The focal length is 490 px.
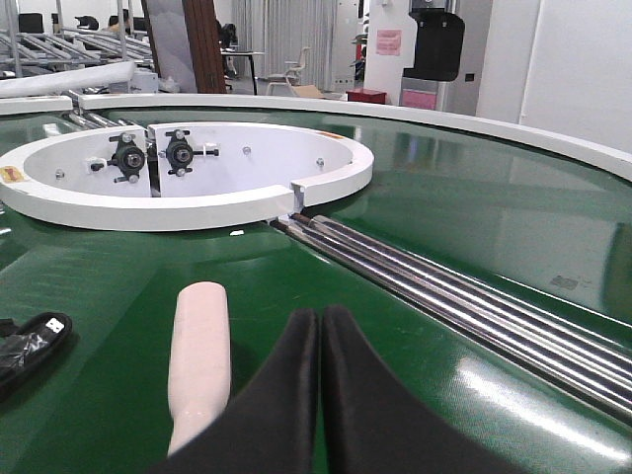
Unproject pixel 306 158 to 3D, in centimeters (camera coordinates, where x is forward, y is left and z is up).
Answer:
(110.8, 2.1, 14.0)

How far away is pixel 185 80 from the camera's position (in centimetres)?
215.4

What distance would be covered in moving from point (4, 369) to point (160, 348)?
0.359 feet

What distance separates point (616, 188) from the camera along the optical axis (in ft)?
2.978

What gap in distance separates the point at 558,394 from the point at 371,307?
0.174 meters

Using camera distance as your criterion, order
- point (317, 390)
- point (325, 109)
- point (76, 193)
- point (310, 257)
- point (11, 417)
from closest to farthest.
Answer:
point (317, 390) → point (11, 417) → point (310, 257) → point (76, 193) → point (325, 109)

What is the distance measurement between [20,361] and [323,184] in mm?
464

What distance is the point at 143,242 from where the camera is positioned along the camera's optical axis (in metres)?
0.600

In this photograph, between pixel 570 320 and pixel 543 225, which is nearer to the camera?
pixel 570 320

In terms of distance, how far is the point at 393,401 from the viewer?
0.251 ft

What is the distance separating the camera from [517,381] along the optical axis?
0.383 meters

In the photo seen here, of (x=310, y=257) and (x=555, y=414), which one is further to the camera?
(x=310, y=257)

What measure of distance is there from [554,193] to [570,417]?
1.967 feet

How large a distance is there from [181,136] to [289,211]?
0.532 m

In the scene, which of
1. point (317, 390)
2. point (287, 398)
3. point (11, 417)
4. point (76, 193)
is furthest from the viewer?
point (76, 193)

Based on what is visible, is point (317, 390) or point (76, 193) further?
point (76, 193)

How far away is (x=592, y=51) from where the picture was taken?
2.991 m

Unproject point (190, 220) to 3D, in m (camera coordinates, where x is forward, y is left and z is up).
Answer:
(0.624, 0.161, -0.001)

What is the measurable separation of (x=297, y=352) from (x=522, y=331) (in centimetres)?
41.2

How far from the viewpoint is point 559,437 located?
33.0 centimetres

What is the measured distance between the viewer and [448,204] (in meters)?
0.790

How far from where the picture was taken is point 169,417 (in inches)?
13.30

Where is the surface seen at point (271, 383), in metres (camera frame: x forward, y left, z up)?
(0.083, 0.008, -0.028)
